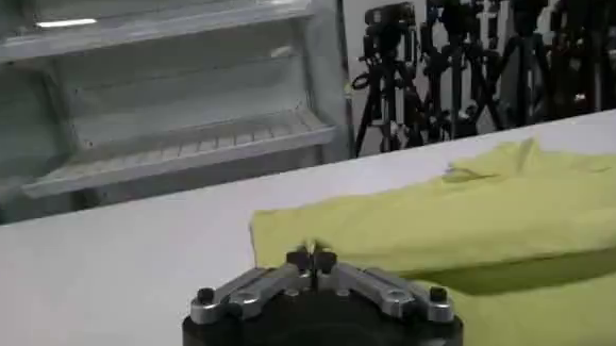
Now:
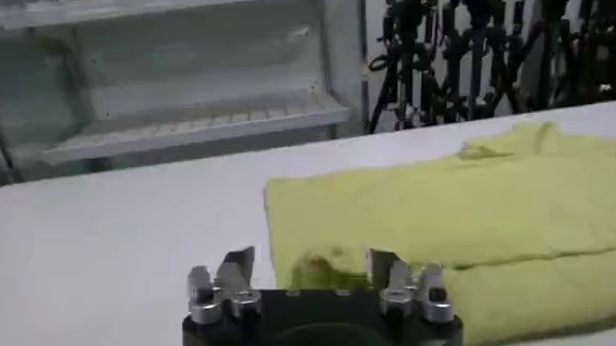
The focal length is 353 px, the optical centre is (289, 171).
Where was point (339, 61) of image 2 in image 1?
[322, 82]
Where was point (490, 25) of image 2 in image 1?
[467, 40]
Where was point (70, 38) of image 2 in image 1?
[51, 70]
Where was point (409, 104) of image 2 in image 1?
[393, 121]
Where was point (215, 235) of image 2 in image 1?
[201, 277]
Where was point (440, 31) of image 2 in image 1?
[420, 49]
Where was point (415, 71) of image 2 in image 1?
[397, 89]
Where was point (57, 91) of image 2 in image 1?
[39, 122]
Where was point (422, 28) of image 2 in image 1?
[402, 46]
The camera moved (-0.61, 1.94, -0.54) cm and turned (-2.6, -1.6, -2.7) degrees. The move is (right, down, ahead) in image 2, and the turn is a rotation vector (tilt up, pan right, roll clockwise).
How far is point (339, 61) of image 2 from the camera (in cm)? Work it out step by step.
Match in image 1: (322, 82)
Lens distortion: small
Corrected for the turn = (322, 82) rotated by (2.6, 1.6, 2.7) degrees = (337, 66)
Shift in y = 66 - 61 = 5 px, too small to triangulate
Depth by eye ≈ 107.5 cm
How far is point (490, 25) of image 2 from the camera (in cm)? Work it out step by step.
Match in image 1: (467, 40)
Lens distortion: small
Corrected for the turn = (467, 40) rotated by (2.6, 1.6, 2.7) degrees = (489, 28)
Shift in y = 28 - 25 = 3 px, too small to triangulate
Depth by eye ≈ 120.6 cm
